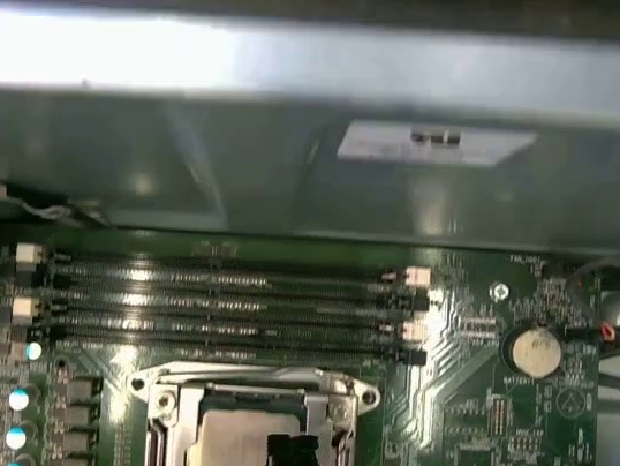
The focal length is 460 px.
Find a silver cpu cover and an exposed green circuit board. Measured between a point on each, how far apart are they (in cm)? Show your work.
Silver cpu cover: pixel (212, 412), depth ≈ 17.8 cm
Exposed green circuit board: pixel (466, 427), depth ≈ 18.6 cm
Offset across the image ≈ 10.3 cm
Depth offset = 18.6 - 17.8 = 0.8 cm
Straight-line distance = √(offset across the image² + depth offset²) = √(10.3² + 0.8²) = 10.3 cm
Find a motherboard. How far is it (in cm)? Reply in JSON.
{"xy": [30, 327], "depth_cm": 17.0}
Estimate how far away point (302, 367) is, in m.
0.185
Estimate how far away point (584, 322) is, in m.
0.187
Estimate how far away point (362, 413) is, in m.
0.185
